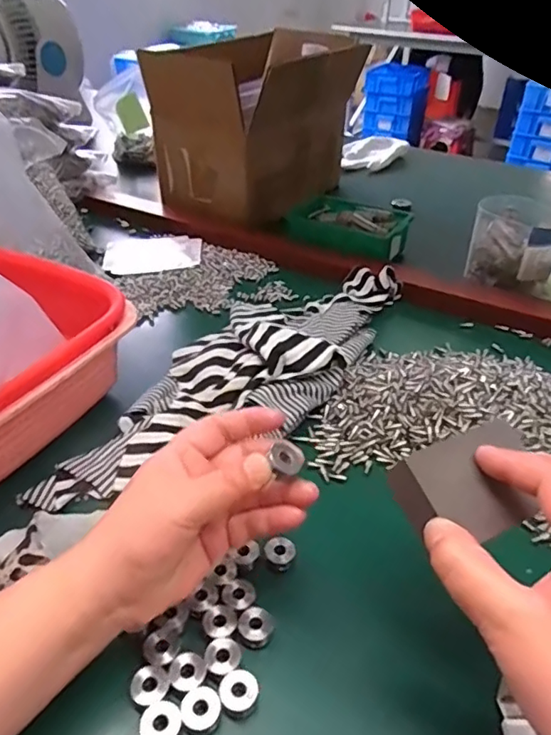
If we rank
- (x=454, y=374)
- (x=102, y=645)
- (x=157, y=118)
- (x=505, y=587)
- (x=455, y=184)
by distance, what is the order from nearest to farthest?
1. (x=505, y=587)
2. (x=102, y=645)
3. (x=454, y=374)
4. (x=157, y=118)
5. (x=455, y=184)

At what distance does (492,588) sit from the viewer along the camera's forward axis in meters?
0.216

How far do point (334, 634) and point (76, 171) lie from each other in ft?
2.601

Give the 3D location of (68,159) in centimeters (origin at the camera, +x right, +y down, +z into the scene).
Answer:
(-32.1, -32.2, 85.3)

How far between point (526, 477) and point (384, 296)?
1.302ft

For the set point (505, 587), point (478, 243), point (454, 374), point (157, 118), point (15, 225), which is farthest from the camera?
point (157, 118)

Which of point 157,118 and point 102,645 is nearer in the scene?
point 102,645

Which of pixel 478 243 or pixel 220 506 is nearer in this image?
pixel 220 506

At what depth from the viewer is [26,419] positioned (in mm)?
391

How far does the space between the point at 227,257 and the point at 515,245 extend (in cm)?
35.2

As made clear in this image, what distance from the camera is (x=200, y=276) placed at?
0.666 metres

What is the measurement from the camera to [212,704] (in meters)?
0.281

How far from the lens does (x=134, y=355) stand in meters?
0.578

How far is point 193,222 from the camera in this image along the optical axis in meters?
0.796

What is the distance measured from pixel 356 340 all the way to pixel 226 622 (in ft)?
1.020

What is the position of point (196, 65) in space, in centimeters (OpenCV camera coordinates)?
(-9.6, -36.9, 67.1)

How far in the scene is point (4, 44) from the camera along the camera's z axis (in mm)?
1069

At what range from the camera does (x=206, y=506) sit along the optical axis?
0.278 metres

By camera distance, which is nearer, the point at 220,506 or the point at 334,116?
the point at 220,506

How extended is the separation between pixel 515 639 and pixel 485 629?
12 millimetres

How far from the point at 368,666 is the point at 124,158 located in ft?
3.143

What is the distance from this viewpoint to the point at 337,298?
0.601 meters

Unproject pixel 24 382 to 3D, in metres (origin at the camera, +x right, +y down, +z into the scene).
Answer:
(-0.171, 0.010, 0.374)
